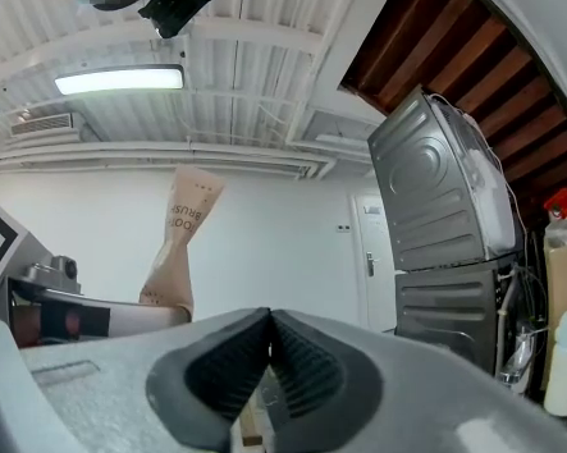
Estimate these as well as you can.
1. How far from the camera would you say the point at (128, 202) is? Reply in plain English.
I'd say 198.5 centimeters.
2. How far is the point at (128, 202) to the point at (420, 174)? Reply in plain English.
Somewhere around 284.0 centimeters.
3. Find the depth of the point at (412, 286). Reply in plain English.
I'd estimate 84.3 centimeters.
4. Check if the point at (420, 174) is closer to camera than the point at (245, 104).
Yes
5. At what distance from the camera does the point at (417, 140) appear? Reply in plain English.
The camera is 78.8 centimeters from the point at (417, 140).
6. Do you think the point at (320, 117) or the point at (443, 138) is closer to the camera? Reply in plain English.
That would be the point at (443, 138).
